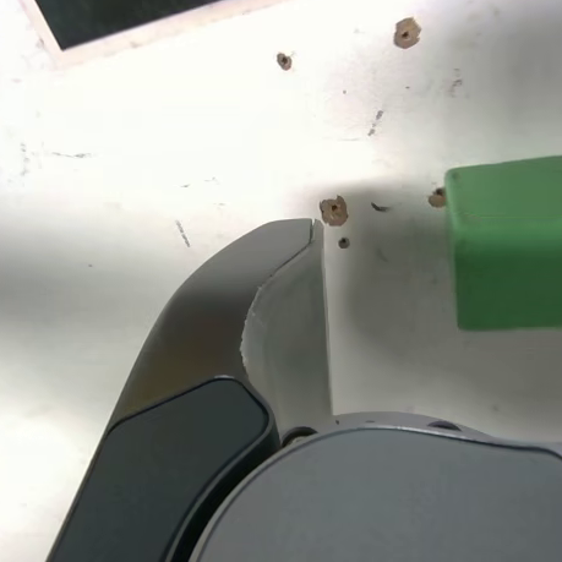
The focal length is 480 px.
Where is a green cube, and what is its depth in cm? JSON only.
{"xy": [525, 219], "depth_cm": 12.9}
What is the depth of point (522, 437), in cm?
24.5
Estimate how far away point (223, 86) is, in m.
0.159
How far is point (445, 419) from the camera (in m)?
0.244
